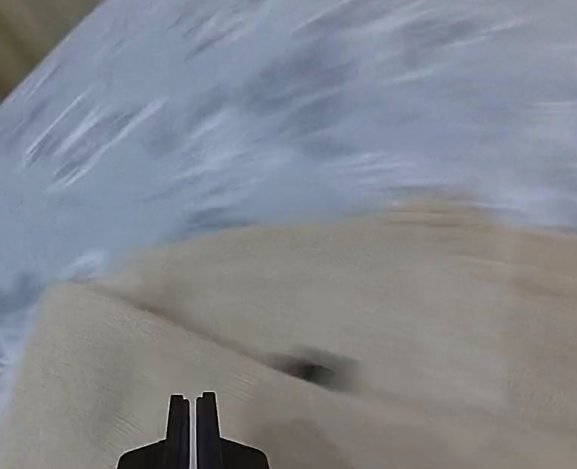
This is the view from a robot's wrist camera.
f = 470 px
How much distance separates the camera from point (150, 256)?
223 millimeters.
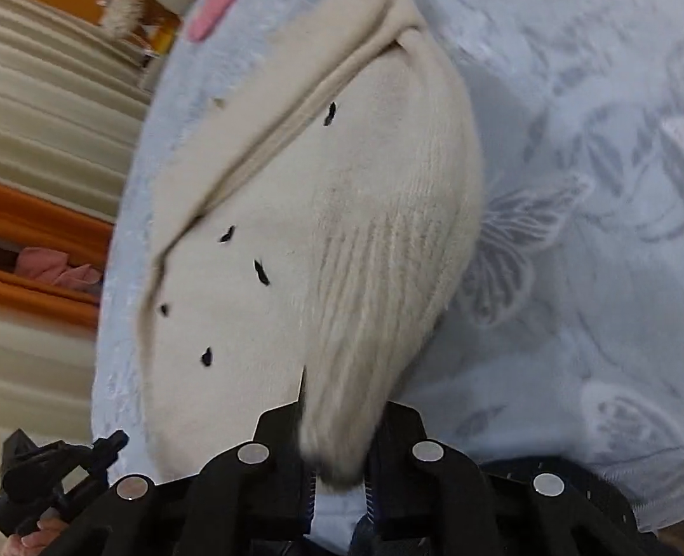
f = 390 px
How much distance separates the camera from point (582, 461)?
138 millimeters.
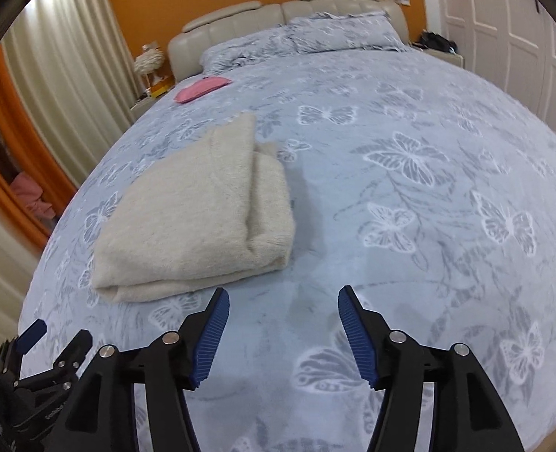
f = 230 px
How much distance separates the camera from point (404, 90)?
482 millimeters.
